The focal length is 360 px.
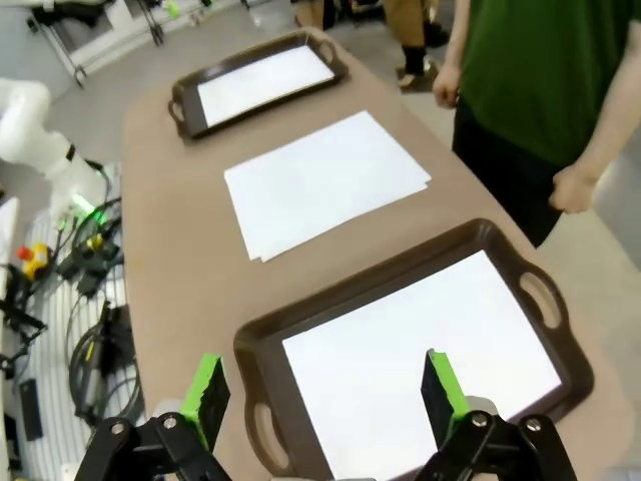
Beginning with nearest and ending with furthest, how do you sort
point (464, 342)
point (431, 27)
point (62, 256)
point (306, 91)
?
point (464, 342) < point (306, 91) < point (62, 256) < point (431, 27)

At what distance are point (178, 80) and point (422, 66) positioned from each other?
5.769ft

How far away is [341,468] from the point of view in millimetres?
359

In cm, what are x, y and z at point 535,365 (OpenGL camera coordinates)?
(26.1, -13.9, -37.5)

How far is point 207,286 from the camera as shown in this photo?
52.4 centimetres

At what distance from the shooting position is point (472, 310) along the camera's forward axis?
42.9 cm

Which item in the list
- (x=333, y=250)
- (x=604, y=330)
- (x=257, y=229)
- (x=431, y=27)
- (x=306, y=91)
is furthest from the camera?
(x=431, y=27)

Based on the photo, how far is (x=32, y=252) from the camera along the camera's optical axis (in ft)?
2.50

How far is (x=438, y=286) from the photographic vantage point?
45.4cm

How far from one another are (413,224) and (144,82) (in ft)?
11.43

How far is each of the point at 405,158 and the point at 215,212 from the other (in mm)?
333

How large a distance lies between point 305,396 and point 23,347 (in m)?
0.72

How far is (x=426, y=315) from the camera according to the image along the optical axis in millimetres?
438

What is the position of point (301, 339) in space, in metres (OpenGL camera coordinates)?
(-0.026, -0.111, -0.450)

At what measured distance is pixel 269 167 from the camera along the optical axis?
628 millimetres

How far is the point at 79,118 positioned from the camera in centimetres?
294.3

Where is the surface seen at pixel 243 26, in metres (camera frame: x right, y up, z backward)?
(-0.816, 2.341, -3.202)

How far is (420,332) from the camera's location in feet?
1.40

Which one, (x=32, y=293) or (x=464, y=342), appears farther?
(x=32, y=293)

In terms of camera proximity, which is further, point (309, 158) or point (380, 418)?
point (309, 158)

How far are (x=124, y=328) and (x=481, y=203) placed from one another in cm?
70.9

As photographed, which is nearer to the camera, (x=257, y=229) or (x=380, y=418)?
(x=380, y=418)

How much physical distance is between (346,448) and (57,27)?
513.9cm
